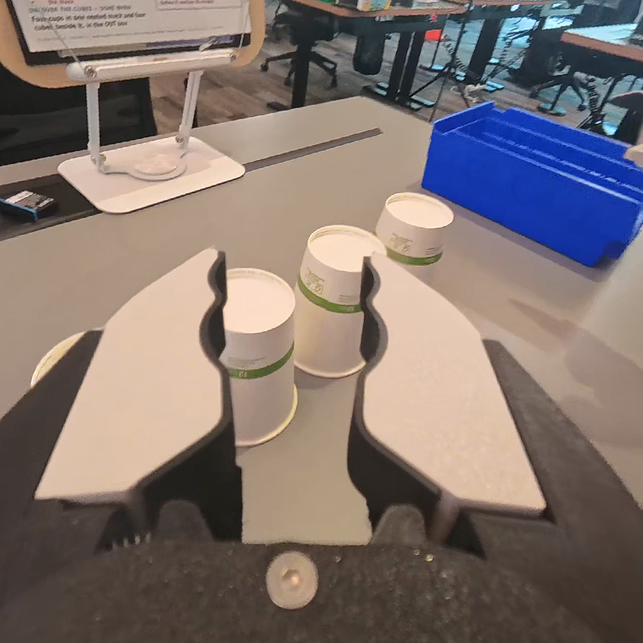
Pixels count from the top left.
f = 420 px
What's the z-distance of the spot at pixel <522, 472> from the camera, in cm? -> 7.0 cm.
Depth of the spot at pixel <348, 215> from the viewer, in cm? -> 58.1 cm.
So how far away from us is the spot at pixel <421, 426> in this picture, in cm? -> 7.5 cm.
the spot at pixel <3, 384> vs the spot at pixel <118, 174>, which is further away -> The spot at pixel <118, 174>.
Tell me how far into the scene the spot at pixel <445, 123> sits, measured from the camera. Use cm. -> 63.1 cm.
